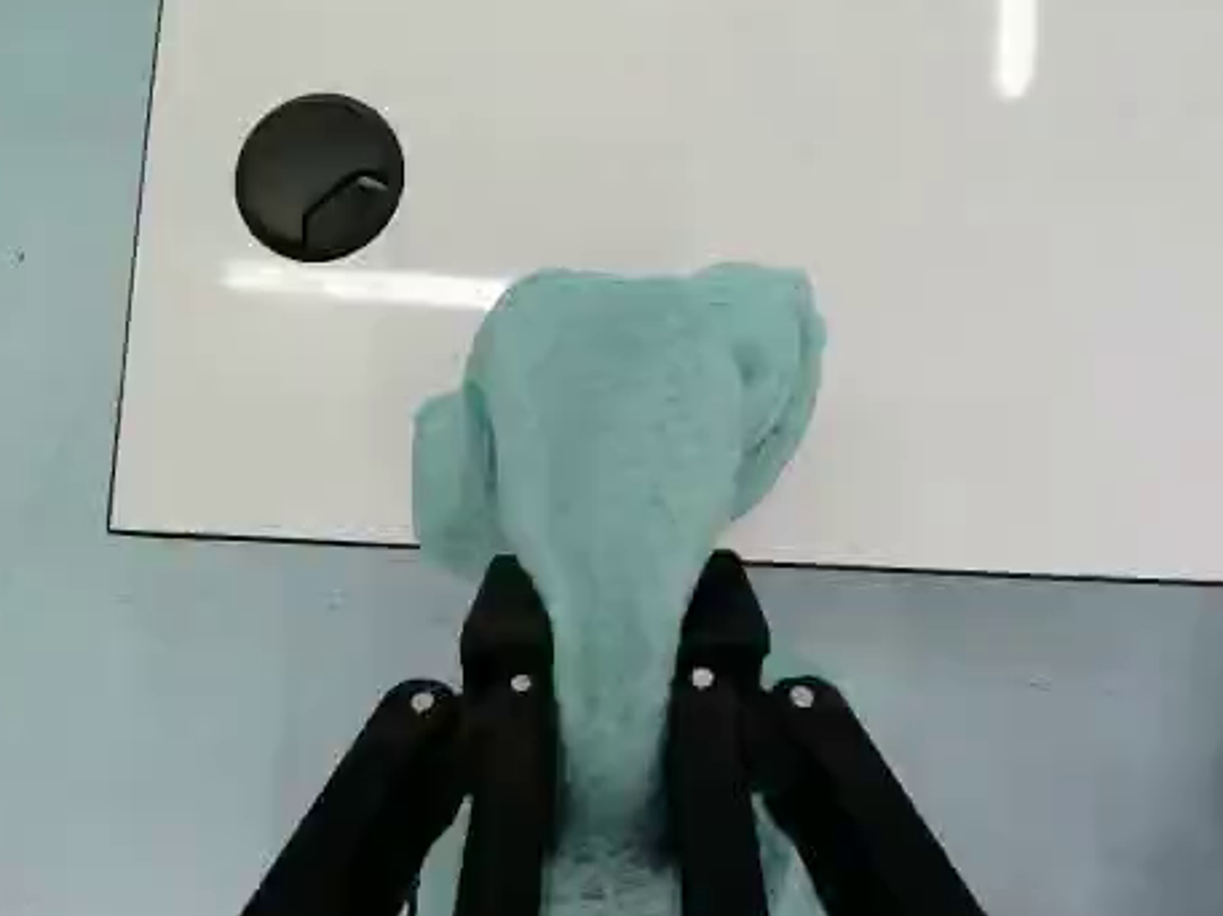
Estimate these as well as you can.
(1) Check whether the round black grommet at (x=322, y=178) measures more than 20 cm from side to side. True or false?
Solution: False.
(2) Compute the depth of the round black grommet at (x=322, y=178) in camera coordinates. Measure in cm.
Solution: 33.0
